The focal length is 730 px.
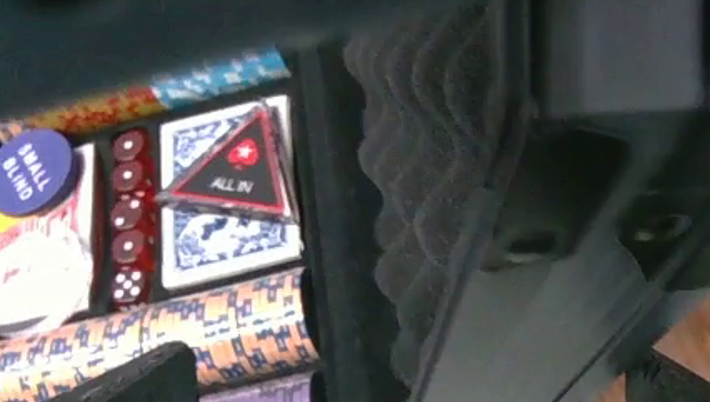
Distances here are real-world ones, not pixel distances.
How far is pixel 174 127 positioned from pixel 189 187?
0.141ft

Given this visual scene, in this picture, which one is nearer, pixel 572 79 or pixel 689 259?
pixel 572 79

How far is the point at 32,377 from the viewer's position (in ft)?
0.991

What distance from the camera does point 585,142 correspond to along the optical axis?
0.069m

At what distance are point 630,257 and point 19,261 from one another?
1.069 ft

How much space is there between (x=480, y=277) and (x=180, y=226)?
267 mm

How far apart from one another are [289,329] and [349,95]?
10.0 cm

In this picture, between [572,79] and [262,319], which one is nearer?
[572,79]

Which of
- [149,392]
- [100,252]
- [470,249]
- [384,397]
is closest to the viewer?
[470,249]

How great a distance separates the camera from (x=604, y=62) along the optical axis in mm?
65

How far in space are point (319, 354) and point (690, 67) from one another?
23.8 cm

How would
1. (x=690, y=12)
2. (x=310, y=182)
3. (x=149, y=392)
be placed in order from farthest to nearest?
(x=310, y=182)
(x=149, y=392)
(x=690, y=12)

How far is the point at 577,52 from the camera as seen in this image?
65 mm

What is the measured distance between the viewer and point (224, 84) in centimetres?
37.0

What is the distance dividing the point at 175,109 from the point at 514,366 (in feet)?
0.955

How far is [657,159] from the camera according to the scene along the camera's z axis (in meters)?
0.072

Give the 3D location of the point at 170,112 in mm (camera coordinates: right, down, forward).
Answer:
(-91, -43, 382)

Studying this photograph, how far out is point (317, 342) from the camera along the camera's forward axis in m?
0.288

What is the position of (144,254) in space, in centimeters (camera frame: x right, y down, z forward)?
(-9.6, 2.5, 34.4)

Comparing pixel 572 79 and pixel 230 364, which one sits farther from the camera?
pixel 230 364

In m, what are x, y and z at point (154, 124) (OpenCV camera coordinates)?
(-0.100, -0.038, 0.381)

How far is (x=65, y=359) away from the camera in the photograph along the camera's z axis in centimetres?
30.1

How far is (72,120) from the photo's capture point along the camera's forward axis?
0.383 m
